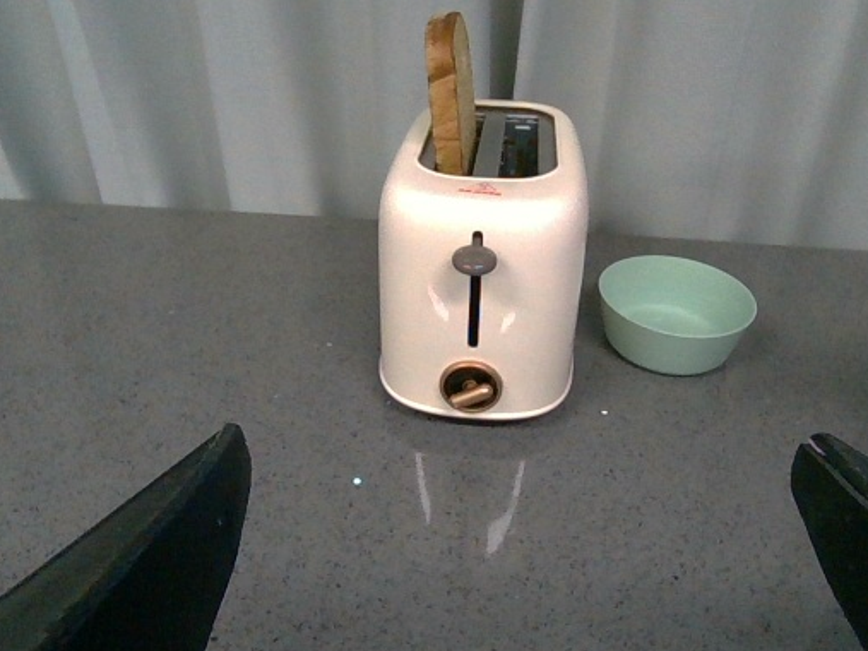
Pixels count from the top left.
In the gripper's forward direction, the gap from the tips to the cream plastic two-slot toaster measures 259mm.
